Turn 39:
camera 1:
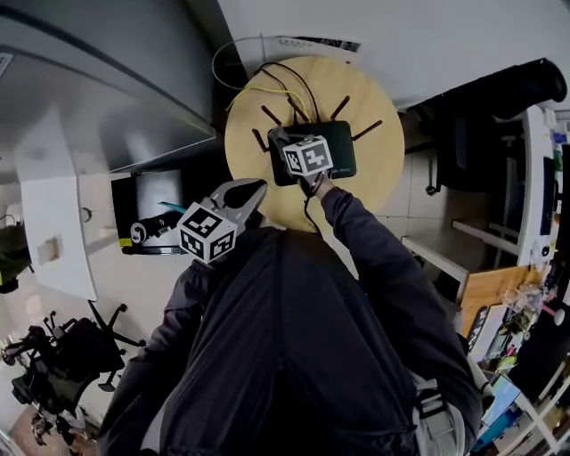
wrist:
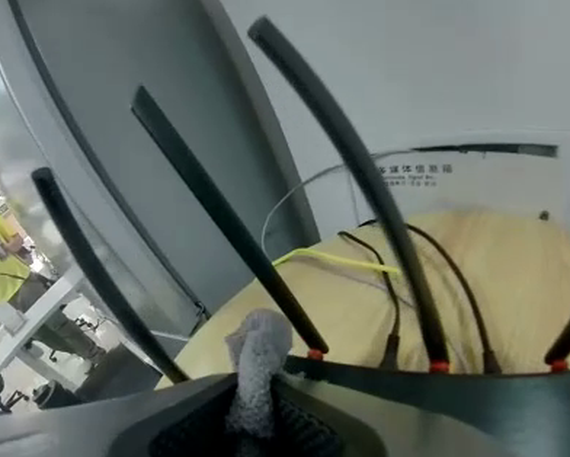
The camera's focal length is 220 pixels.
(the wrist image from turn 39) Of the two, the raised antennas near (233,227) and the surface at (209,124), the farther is the surface at (209,124).
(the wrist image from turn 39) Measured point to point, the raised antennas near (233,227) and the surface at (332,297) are 6 inches apart.
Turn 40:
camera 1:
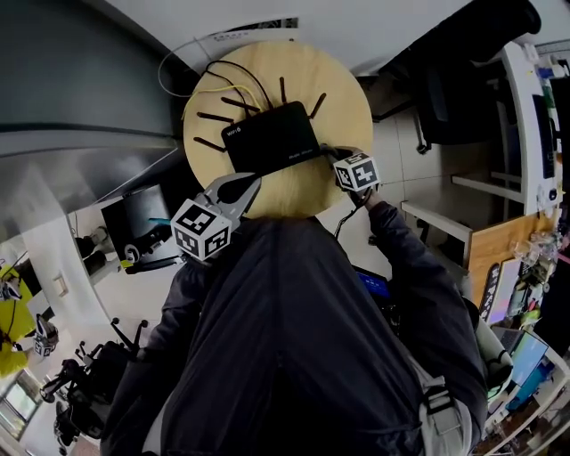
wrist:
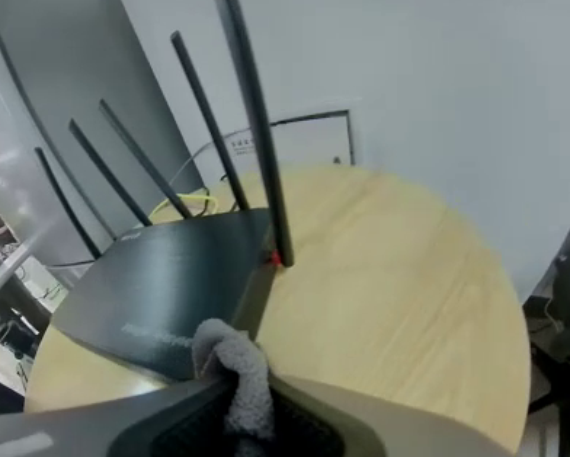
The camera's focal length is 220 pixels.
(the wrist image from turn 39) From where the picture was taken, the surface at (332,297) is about 9 inches away.
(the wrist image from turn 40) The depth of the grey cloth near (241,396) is 3 inches.
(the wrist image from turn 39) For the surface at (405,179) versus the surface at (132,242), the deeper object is the surface at (405,179).
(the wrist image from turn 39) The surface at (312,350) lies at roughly 6 inches from the camera.
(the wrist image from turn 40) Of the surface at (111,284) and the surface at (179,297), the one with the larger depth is the surface at (111,284).
